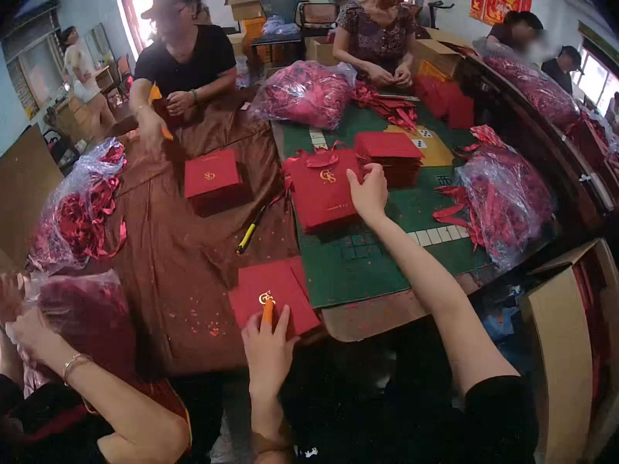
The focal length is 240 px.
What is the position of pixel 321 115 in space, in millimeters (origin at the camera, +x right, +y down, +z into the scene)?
(36, -346, 646)

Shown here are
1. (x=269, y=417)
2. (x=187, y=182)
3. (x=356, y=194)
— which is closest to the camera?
(x=269, y=417)

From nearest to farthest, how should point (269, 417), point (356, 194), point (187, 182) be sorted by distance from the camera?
1. point (269, 417)
2. point (356, 194)
3. point (187, 182)

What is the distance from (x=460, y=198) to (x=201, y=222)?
671 millimetres

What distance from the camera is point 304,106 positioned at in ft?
2.11

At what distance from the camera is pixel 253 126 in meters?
0.72

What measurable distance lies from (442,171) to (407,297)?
1.355 feet

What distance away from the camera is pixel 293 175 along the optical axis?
50.1 cm

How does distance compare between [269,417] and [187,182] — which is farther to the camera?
[187,182]

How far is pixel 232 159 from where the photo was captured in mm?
583

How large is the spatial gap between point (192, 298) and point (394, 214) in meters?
0.49

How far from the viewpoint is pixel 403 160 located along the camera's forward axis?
58.6 centimetres

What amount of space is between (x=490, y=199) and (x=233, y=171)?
0.65 metres

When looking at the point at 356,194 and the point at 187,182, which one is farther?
the point at 187,182

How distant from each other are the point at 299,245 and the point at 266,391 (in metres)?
0.30

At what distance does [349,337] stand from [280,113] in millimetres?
657

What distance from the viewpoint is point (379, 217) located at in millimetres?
421

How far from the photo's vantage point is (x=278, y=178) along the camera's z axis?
0.60 m

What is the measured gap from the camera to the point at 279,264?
48.4cm

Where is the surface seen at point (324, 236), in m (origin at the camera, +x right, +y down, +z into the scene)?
(0.032, 0.008, 0.499)

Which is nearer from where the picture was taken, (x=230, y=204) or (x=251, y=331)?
(x=251, y=331)

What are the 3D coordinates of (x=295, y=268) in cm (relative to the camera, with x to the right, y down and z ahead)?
(-2.7, 7.3, 47.0)

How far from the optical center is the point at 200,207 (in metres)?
0.57
